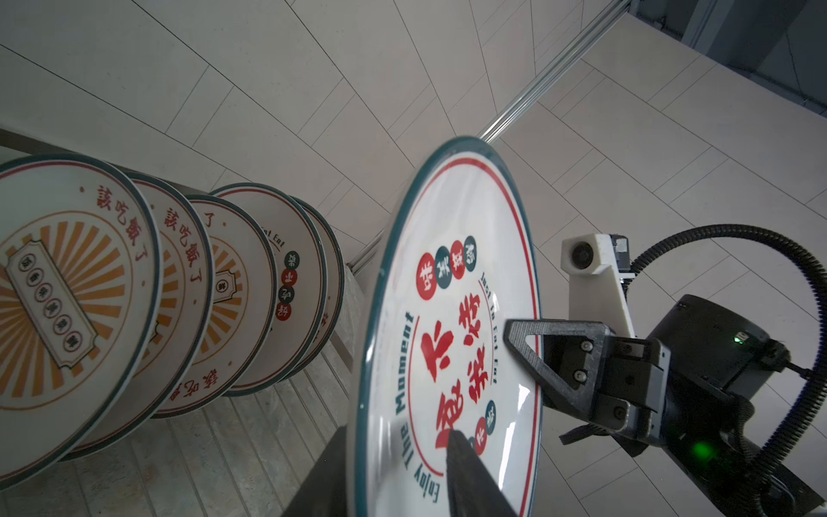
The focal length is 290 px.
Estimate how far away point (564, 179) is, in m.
0.73
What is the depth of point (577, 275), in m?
0.25
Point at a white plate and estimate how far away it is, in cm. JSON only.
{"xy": [79, 232], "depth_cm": 18.5}
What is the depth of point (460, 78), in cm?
64.8
